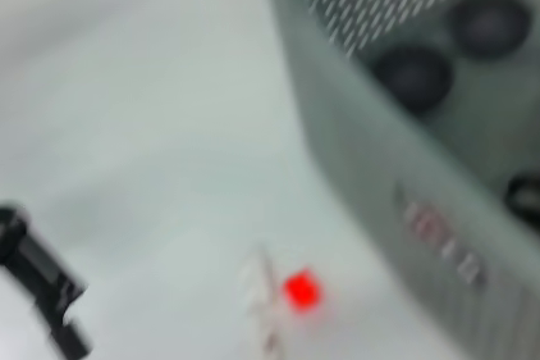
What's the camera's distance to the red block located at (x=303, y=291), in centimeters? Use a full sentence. Measured from the camera, the red block located at (x=303, y=291) is 42.5 cm away.
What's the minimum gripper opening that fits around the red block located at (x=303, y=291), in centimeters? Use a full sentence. In reality, the red block located at (x=303, y=291) is 2.0 cm wide.
